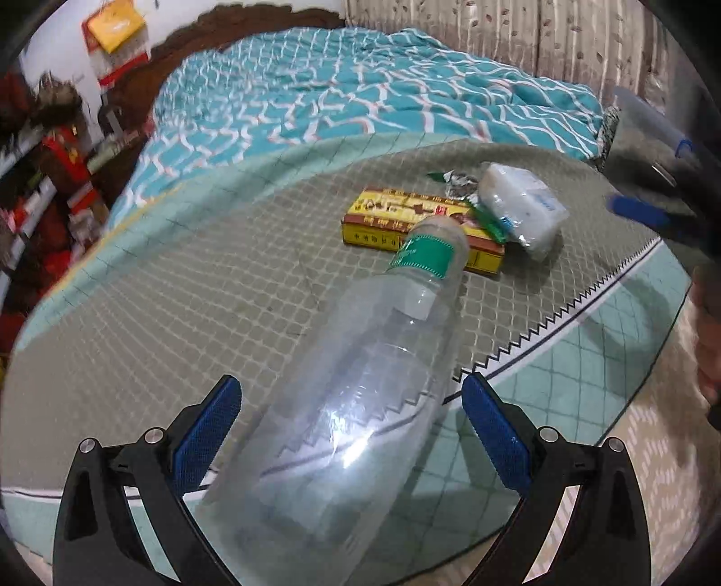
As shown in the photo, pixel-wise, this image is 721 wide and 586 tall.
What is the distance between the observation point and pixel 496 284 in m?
0.178

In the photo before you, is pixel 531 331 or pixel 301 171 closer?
pixel 531 331

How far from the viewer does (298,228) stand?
0.227m

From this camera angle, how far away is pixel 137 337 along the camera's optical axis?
17.8 cm

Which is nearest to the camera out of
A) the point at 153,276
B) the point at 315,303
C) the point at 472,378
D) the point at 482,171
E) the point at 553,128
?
the point at 472,378

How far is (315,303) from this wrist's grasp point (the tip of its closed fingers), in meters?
0.067

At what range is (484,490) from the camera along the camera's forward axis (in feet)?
0.348

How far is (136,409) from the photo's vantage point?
0.142m

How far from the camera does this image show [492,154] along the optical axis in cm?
26.7

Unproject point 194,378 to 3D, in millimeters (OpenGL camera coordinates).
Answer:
(-104, -49, -155)

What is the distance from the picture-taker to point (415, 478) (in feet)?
0.376

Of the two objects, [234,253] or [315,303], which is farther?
[234,253]

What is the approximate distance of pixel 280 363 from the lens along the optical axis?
158mm

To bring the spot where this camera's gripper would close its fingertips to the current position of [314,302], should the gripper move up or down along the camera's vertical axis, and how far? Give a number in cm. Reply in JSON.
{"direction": "up", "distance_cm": 3.6}

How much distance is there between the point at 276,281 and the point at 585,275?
0.257 metres

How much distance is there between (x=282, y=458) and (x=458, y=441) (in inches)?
3.51

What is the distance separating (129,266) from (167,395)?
7.05 inches

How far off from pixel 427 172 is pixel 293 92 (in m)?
0.606

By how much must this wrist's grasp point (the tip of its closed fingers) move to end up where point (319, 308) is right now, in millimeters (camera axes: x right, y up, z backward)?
(-22, 32, -48)

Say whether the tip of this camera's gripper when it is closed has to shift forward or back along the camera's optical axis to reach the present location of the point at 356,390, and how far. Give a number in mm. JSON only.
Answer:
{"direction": "back", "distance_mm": 34}

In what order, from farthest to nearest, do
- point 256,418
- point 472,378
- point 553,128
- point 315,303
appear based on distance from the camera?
point 553,128 → point 315,303 → point 256,418 → point 472,378

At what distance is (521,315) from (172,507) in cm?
20.0

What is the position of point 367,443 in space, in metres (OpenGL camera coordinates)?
(0.005, -0.048, -0.086)

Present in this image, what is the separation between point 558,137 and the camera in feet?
1.095

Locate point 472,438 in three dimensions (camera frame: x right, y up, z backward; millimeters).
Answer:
(62, -70, -123)

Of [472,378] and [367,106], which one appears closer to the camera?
[472,378]

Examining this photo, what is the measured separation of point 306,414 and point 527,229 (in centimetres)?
17.1
